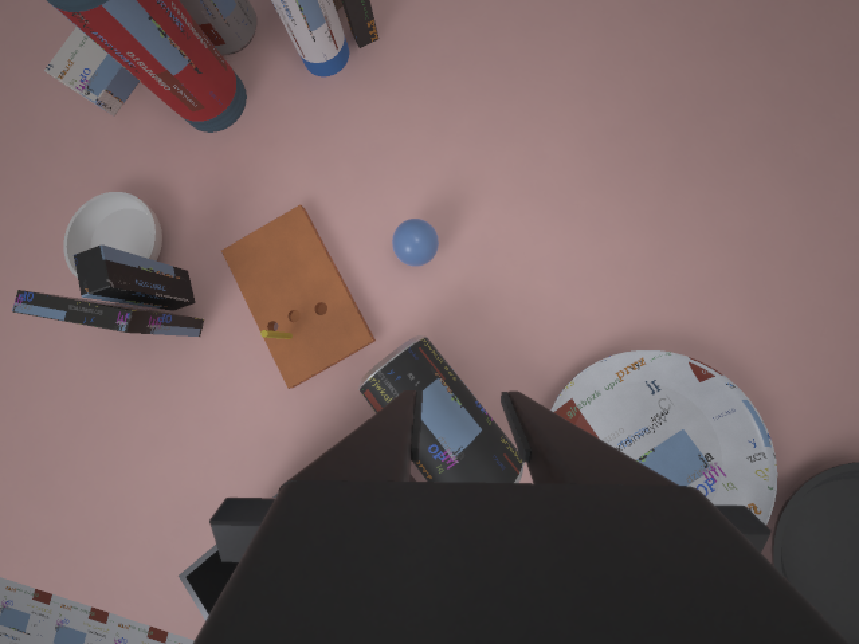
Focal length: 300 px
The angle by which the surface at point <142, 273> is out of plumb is 0 deg.
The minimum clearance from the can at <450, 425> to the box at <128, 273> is 7 in.
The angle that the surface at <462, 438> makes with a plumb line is 71 deg.
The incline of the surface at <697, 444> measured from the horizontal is 0 deg.
